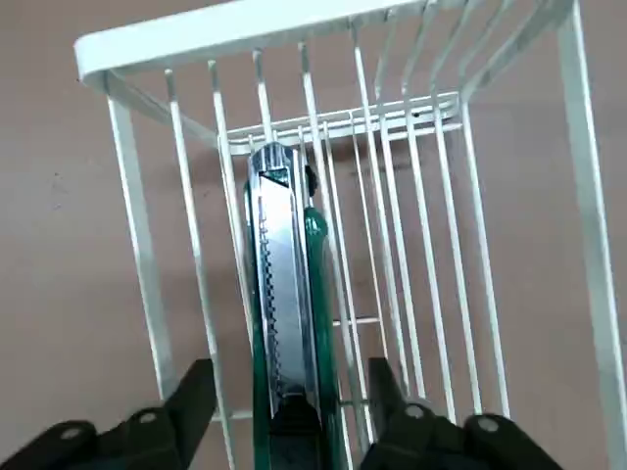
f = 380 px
more distant: the surface at 568,85 or the surface at 517,187: surface at 517,187
distance camera to the surface at 62,176 (inches): 12.6
farther one between the surface at 416,410 and the surface at 161,76: surface at 161,76
the surface at 341,247 range from camera (inches): 11.7
the surface at 15,353 depth (from camera) (inches): 13.0
straight-line distance the surface at 416,410 to the surface at 517,187 (inches): 9.4
